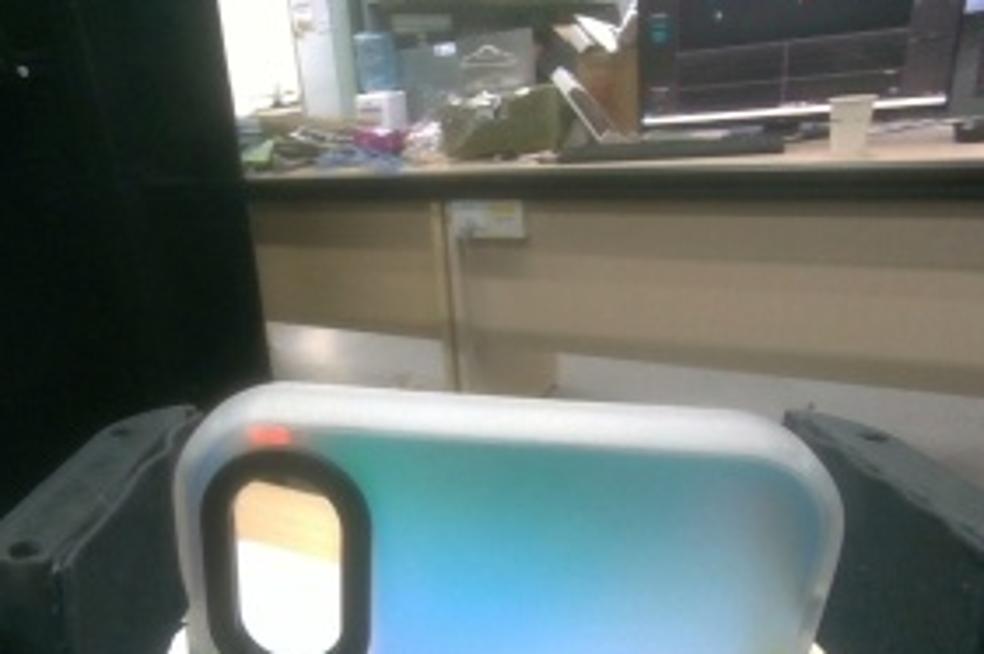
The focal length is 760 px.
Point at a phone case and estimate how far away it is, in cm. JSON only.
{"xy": [579, 564], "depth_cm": 7.4}
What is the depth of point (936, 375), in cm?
140.9
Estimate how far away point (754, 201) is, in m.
1.41
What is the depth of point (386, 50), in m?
4.86
